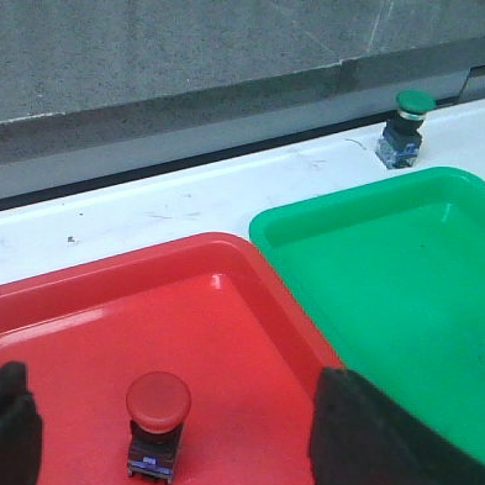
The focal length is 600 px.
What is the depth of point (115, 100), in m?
0.541
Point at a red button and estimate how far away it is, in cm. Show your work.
Location: (159, 397)
Edges: (136, 379), (180, 422)
Span in pixels = √((180 - 136)² + (422 - 379)²) = 62 px
Real span ≈ 3.6 cm
Depth = focal length × real span / span in pixels = 600 × 3.6 / 62 = 34.8 cm
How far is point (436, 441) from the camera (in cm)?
8.5
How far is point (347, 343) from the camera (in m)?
0.456
